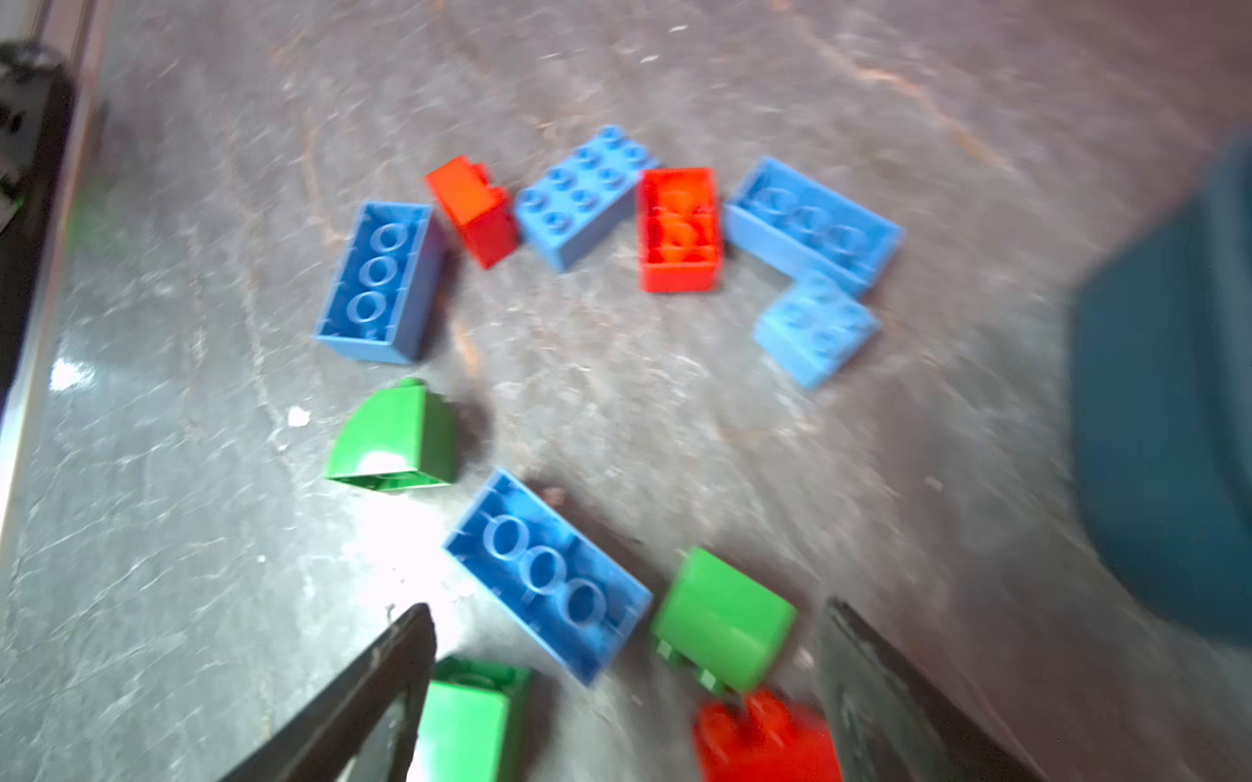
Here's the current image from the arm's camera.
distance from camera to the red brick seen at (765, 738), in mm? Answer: 123mm
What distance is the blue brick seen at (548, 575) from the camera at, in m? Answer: 0.150m
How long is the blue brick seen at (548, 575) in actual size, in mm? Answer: 65mm
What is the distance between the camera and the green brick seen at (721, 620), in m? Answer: 0.133m
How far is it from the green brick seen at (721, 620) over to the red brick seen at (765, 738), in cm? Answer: 3.0cm
